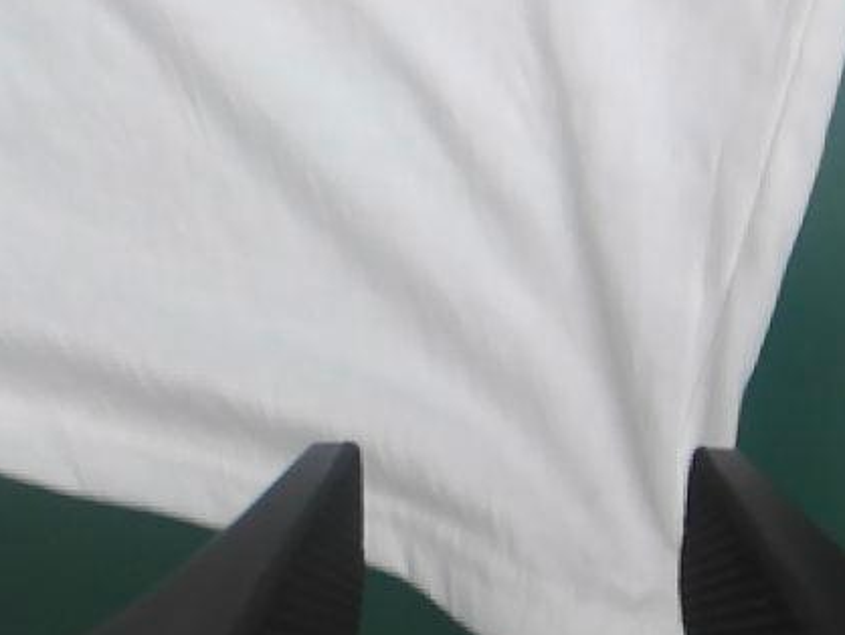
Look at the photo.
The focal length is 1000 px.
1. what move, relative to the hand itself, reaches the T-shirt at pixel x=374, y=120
left by 3.4 cm, up by 1.9 cm, forward by 12.9 cm
